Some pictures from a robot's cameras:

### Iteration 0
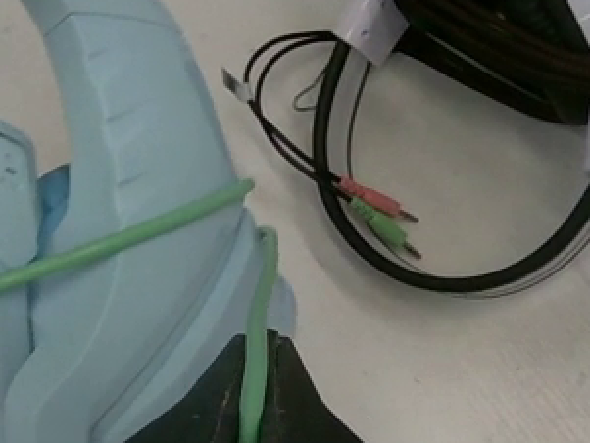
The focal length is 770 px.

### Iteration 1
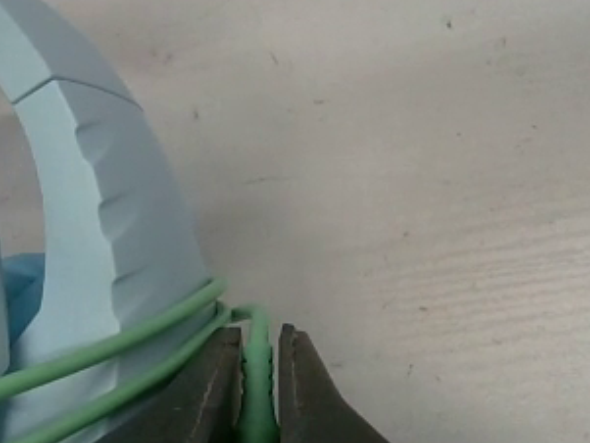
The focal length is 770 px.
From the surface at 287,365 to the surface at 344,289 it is 3.8 inches.
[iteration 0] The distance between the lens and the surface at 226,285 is 7.1 inches.
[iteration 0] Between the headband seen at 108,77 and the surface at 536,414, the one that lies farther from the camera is the surface at 536,414.
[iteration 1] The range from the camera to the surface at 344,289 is 8.6 inches.
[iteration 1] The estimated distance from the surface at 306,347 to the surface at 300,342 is 0.1 inches.
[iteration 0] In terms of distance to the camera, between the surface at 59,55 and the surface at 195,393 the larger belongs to the surface at 59,55.
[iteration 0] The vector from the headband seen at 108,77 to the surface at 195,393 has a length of 3.3 inches.
